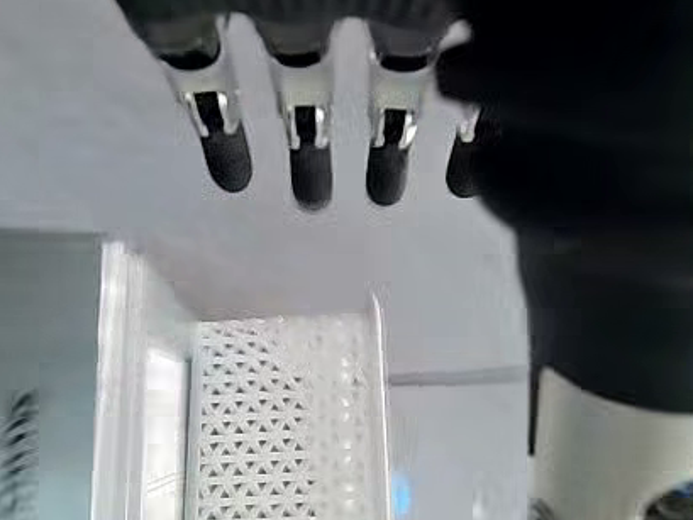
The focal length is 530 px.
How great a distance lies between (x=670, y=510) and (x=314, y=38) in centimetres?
11.8

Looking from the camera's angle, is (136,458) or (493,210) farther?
(136,458)

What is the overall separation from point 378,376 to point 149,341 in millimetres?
181

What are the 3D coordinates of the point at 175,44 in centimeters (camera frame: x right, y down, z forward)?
(-3.4, -4.3, 11.4)

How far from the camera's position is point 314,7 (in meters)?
0.078

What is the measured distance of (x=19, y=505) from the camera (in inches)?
8.67

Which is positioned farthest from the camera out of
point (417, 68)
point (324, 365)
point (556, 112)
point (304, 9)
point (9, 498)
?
point (324, 365)

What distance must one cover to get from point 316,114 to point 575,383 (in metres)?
0.113

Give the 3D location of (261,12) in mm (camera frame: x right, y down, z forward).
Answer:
(-12, -36, 82)

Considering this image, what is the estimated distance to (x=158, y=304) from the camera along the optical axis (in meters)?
0.304

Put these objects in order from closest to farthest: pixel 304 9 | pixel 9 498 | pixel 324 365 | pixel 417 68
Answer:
pixel 304 9 → pixel 417 68 → pixel 9 498 → pixel 324 365

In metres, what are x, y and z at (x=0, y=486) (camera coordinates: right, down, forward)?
(-0.144, 0.095, 0.221)

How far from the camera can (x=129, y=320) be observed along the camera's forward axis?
0.838 ft

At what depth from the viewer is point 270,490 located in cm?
36.9

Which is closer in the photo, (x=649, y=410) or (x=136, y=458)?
(x=649, y=410)

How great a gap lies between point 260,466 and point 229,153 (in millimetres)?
277

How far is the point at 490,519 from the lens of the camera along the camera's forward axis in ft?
2.339

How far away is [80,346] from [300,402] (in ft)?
0.597

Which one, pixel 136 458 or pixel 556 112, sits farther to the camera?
pixel 136 458

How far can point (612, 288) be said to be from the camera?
65 mm

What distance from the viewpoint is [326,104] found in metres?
0.161

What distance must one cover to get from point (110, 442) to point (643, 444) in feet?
0.735

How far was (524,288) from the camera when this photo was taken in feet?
0.250
